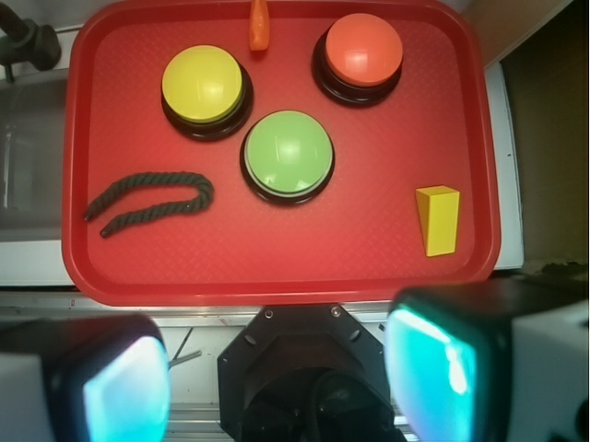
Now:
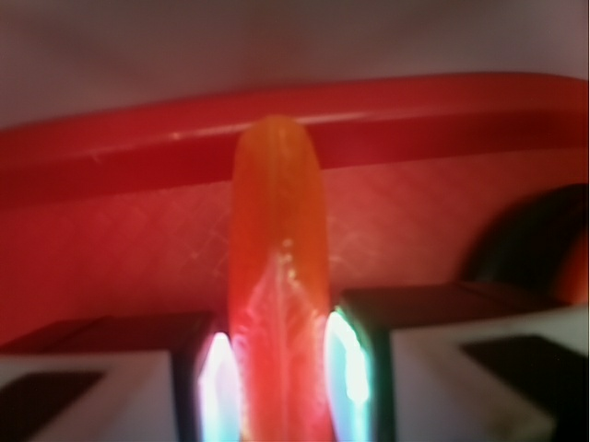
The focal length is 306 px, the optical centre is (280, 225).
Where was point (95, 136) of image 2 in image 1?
out of view
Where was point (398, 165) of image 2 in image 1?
[302, 18]
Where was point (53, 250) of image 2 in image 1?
[198, 32]
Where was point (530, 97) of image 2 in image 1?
out of view
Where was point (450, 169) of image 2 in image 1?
[318, 20]
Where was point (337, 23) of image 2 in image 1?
out of view
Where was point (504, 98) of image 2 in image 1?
out of view
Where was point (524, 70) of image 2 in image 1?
out of view
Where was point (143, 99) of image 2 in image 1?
out of view
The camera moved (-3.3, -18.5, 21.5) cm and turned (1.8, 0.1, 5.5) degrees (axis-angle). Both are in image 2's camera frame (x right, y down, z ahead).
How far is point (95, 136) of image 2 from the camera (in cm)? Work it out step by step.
Match in image 1: out of view, so can't triangulate
Estimated depth: about 7.7 cm
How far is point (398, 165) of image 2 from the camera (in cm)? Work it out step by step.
Match in image 1: (302, 18)
Lens distortion: too large to triangulate
Estimated depth: about 9.1 cm
